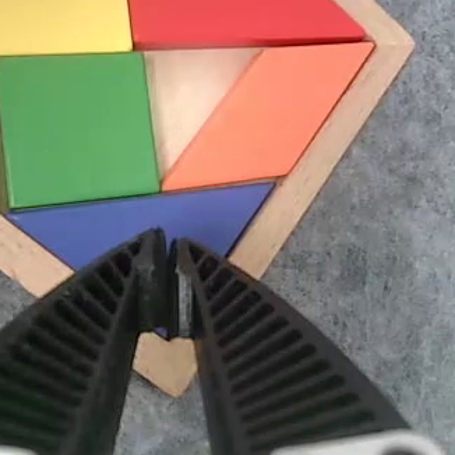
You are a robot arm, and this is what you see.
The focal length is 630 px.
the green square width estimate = 4 centimeters
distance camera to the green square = 15 centimeters
